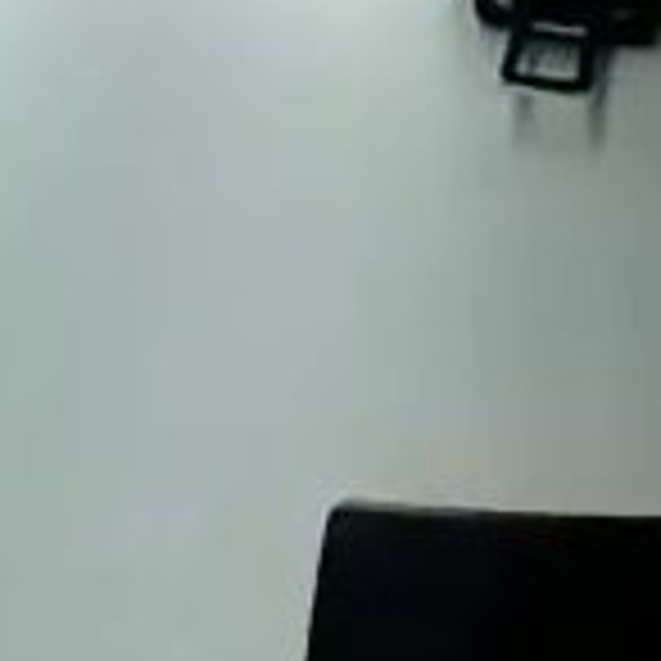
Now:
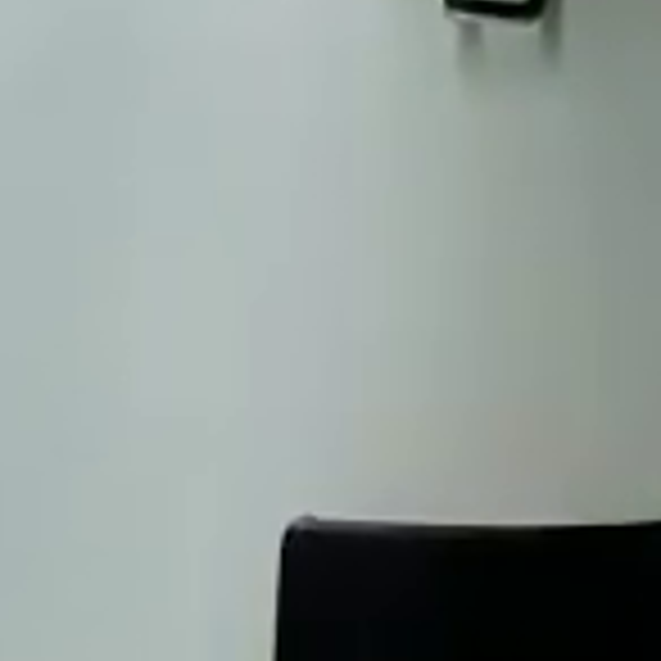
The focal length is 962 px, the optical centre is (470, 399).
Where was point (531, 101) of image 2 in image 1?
[577, 179]
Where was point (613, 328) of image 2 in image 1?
[640, 378]
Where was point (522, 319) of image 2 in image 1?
[555, 367]
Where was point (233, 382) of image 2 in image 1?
[281, 410]
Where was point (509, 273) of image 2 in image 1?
[544, 327]
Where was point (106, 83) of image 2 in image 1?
[178, 146]
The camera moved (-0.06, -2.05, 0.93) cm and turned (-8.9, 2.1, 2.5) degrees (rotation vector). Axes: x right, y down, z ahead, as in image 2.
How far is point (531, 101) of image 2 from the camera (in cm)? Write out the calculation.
Match in image 1: (577, 179)
Lens distortion: too large to triangulate
Depth by eye: about 19.3 cm
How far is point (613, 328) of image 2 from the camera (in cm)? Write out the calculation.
Match in image 1: (640, 378)
Lens distortion: small
With the camera's turn undone = (640, 378) rotated by (8.9, -2.1, -2.5) degrees = (602, 221)
Parallax in y = 221 - 328 = -107 px
Pixels from centre = 221 - 399 = -178 px
Depth = (focal length * move down - pixels from centre * move ahead) / parallax = (962 * (-2.05) - (-178) * 0.93) / (-107) = (-1972.1 - (-165.54)) / (-107) = -1806.56 / (-107) = 16.9 cm
